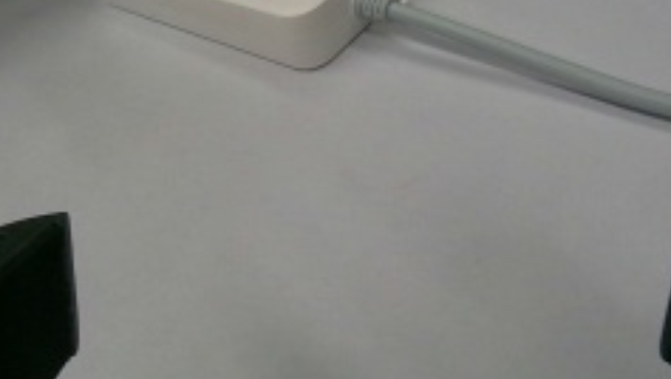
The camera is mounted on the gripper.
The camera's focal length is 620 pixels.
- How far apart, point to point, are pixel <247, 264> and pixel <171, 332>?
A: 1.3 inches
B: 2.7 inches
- A
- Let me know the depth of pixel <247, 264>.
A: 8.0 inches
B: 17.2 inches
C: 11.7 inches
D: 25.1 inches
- A
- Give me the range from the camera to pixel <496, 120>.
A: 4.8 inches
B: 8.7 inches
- B
